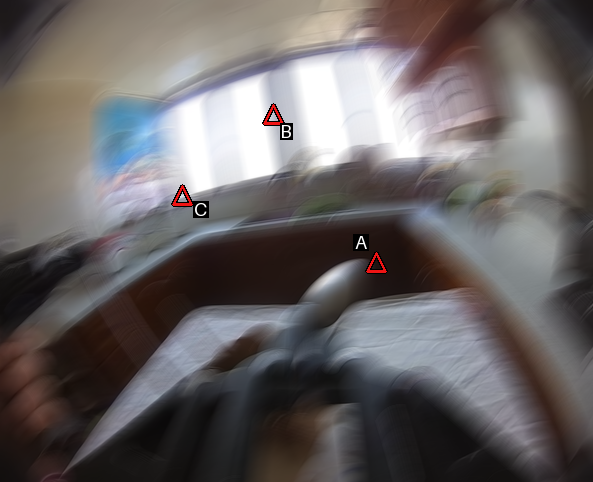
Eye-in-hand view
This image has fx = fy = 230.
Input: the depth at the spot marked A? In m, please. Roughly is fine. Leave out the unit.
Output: 1.4
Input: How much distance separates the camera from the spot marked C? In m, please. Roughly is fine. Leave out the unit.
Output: 2.2
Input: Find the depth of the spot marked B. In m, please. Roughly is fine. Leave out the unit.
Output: 1.8
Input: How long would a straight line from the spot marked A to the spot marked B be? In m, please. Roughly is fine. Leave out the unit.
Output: 1.6
